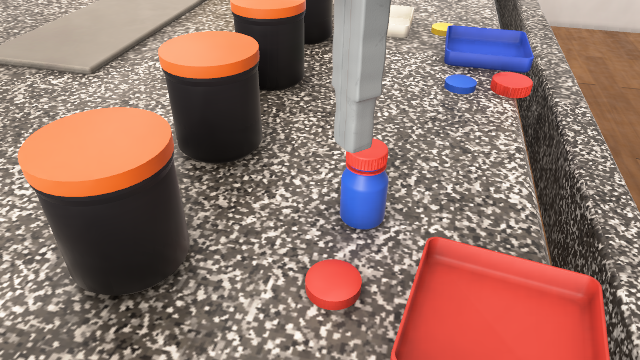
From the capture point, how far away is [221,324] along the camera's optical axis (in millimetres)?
351

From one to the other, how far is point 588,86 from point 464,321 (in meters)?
2.65

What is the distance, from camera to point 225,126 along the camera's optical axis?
49.2 cm

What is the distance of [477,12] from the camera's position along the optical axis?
98.8 centimetres

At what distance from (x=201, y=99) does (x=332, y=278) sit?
0.736 ft

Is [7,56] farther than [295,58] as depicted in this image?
Yes

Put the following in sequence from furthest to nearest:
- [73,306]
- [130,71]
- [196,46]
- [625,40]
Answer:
[625,40] > [130,71] > [196,46] > [73,306]

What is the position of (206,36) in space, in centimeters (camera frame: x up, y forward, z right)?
(15.2, 50.8, -12.0)

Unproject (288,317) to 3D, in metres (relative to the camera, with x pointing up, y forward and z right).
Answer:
(-0.102, 0.357, -0.023)

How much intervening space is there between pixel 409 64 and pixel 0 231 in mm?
586

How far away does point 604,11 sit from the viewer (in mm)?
3260

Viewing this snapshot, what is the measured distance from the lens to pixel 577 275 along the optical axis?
1.190 feet

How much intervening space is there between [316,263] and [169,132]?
15.3 cm

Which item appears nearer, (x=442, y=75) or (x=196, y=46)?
(x=196, y=46)

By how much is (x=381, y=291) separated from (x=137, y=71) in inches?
21.10

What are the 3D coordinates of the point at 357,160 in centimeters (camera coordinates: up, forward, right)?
(1.6, 39.8, 3.1)

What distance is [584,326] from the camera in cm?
35.0

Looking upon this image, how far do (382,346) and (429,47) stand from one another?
61.0cm

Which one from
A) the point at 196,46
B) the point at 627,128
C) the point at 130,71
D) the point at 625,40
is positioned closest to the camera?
the point at 196,46

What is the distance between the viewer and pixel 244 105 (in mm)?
493

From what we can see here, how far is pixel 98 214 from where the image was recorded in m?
0.32

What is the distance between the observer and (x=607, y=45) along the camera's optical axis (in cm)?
308.0

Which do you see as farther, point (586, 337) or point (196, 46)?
point (196, 46)
